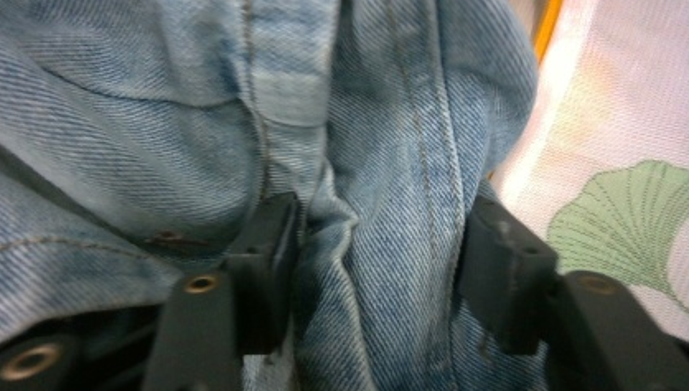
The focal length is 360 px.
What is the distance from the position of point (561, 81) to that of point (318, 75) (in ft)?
0.30

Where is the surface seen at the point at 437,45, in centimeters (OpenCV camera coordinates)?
(2.2, -3.5, 8.4)

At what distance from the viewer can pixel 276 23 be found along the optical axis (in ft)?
0.27

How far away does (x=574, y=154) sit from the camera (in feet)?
0.38

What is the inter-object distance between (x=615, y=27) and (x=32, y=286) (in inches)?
7.24

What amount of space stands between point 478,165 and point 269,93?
5.5 centimetres

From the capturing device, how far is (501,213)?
0.09m

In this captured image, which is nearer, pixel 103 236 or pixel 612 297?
pixel 612 297

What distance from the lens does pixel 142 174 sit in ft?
0.28

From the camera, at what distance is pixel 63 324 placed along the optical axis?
76 mm

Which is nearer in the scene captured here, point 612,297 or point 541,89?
point 612,297

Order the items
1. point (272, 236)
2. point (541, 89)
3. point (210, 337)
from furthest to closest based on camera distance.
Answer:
1. point (541, 89)
2. point (272, 236)
3. point (210, 337)

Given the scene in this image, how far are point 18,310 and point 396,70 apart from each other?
94mm

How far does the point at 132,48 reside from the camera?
0.288 feet

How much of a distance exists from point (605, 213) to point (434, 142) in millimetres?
67

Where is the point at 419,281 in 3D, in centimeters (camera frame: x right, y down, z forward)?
(1.8, 2.0, 8.4)

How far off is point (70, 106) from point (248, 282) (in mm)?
60

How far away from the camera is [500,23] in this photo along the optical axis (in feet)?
0.26

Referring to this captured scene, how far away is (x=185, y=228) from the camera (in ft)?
0.31

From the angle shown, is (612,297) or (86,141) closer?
(612,297)

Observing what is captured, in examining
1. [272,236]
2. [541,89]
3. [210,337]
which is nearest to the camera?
[210,337]

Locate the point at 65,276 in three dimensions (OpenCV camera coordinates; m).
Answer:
(-0.059, 0.017, 0.075)

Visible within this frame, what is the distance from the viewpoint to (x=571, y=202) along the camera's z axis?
11.3 cm
